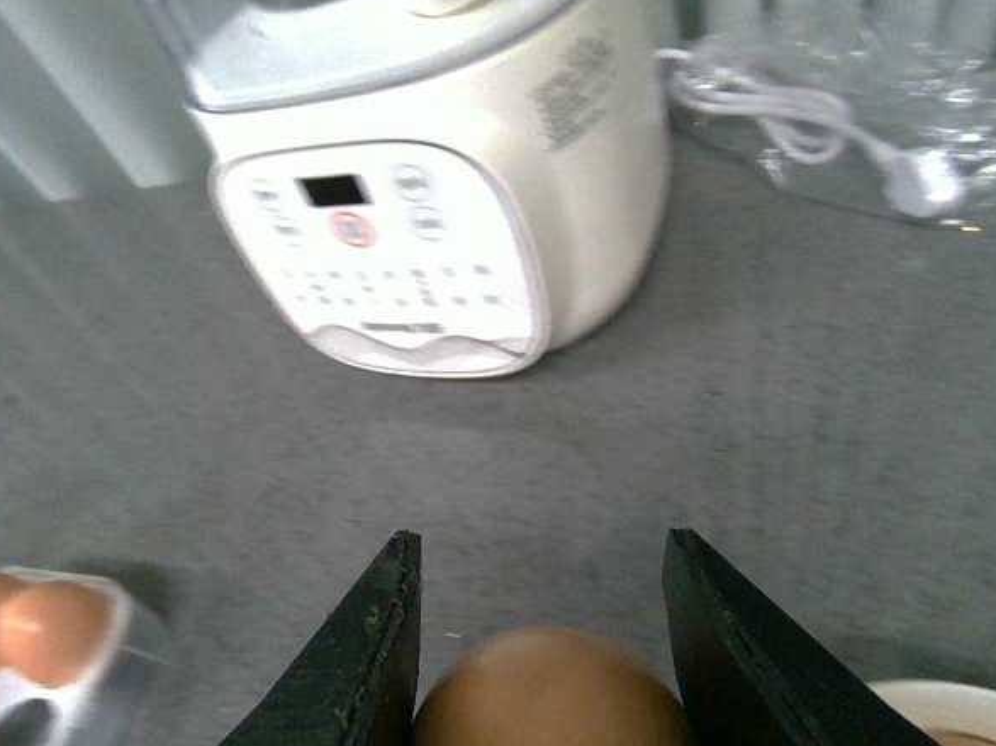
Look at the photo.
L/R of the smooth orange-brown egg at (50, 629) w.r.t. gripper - left
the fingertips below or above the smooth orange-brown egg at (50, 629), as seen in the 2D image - above
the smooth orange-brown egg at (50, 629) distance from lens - 27 cm
